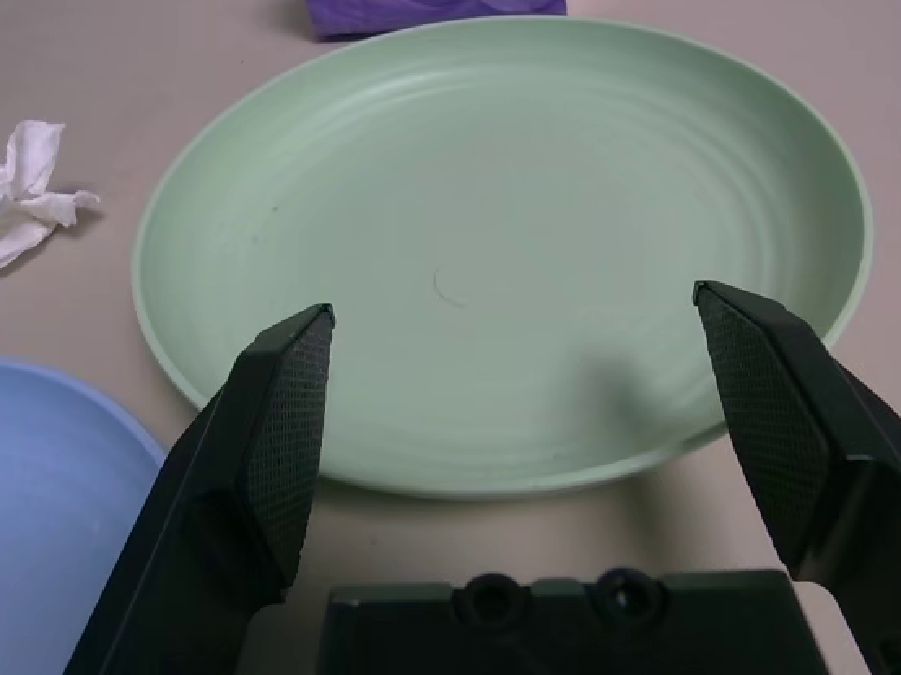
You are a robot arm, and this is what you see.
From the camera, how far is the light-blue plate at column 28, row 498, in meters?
Close to 0.147 meters.
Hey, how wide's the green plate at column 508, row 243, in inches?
Something like 7.5 inches.
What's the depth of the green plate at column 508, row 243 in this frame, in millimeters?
The depth is 204 millimeters.
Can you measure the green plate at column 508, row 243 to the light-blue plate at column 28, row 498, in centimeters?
Estimated: 14.3 centimeters.
